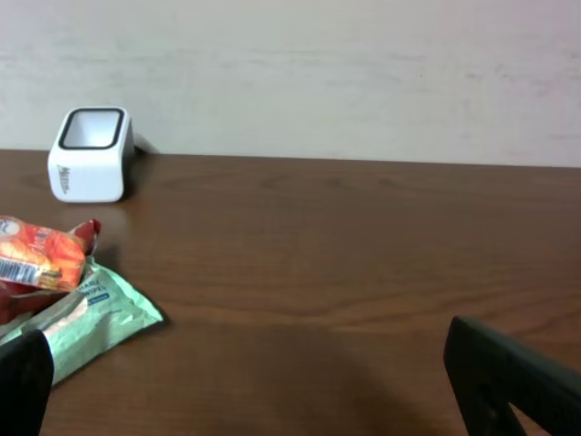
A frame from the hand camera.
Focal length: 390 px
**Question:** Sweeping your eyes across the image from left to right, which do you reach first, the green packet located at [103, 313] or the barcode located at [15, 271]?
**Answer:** the barcode

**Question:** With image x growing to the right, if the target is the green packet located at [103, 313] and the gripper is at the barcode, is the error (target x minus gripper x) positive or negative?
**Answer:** positive

